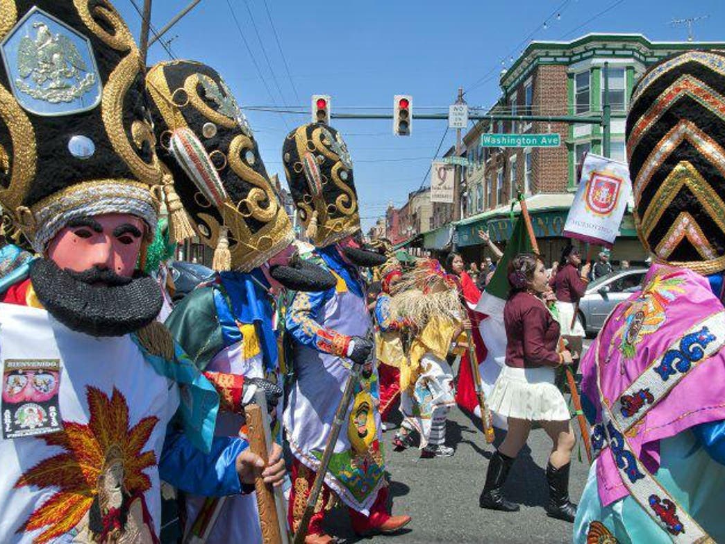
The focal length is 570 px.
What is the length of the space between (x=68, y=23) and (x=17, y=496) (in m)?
1.20

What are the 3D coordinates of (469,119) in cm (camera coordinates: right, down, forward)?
(259, -369, 1384)

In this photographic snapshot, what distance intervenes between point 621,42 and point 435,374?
21.6m

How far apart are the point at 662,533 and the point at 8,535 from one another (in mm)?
2044

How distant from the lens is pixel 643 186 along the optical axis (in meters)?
2.31

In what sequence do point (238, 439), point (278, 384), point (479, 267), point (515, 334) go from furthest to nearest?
point (479, 267), point (515, 334), point (278, 384), point (238, 439)

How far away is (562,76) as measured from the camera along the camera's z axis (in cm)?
2370

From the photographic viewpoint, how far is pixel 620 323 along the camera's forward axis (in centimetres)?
239

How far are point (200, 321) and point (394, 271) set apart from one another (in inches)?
197

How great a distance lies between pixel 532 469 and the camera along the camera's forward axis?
524 centimetres

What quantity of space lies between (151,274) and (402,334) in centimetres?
452

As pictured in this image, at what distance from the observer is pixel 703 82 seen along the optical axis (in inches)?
83.5

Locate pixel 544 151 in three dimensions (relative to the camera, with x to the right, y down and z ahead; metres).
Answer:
(7.63, -5.07, 24.05)

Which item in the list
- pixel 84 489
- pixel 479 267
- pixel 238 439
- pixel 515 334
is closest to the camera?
pixel 84 489

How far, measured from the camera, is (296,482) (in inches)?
154

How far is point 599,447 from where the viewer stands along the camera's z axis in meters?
2.35

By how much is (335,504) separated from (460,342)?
9.57ft

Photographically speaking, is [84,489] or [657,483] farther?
[657,483]

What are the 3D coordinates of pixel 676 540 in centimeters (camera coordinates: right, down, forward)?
(110, 94, 200)

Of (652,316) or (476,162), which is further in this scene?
(476,162)

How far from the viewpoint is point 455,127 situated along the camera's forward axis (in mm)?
14049

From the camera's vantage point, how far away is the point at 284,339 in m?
3.78

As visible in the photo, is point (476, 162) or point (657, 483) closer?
point (657, 483)
